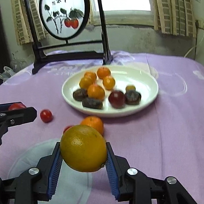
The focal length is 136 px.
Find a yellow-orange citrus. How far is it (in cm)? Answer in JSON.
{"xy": [83, 148], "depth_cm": 9.6}
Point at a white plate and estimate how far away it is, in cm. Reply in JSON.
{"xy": [151, 98], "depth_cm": 27.9}
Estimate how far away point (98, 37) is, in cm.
104.5
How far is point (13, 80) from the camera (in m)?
0.560
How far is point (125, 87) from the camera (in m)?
0.368
